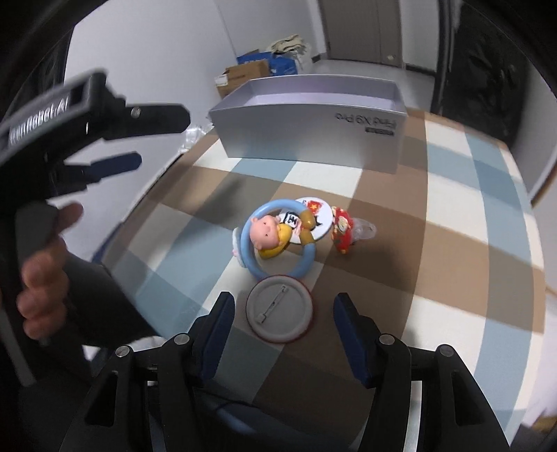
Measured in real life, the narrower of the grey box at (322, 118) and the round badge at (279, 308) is the round badge.
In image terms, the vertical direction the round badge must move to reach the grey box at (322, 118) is up.
